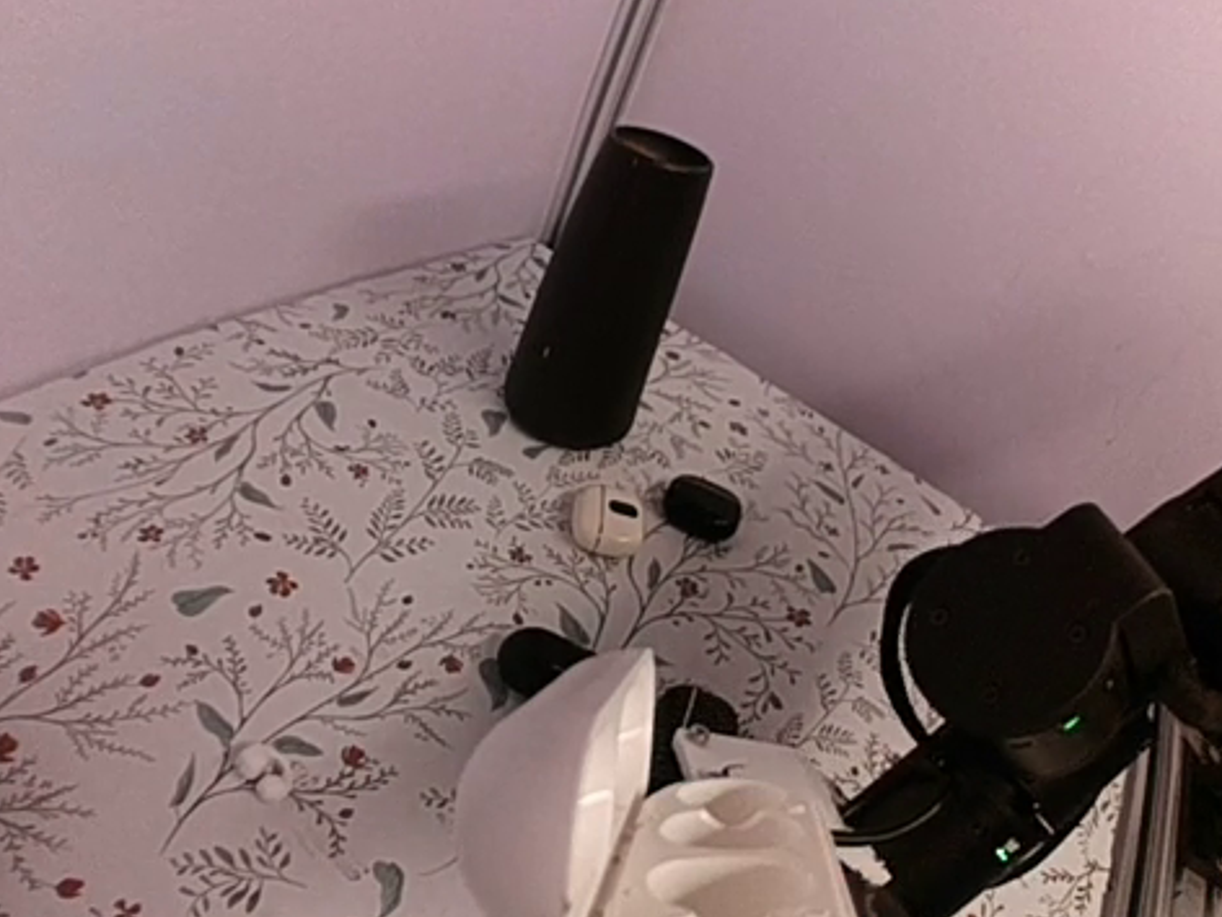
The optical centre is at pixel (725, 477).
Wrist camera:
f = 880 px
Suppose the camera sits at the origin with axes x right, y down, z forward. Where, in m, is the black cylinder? [-0.072, -0.121, 0.542]
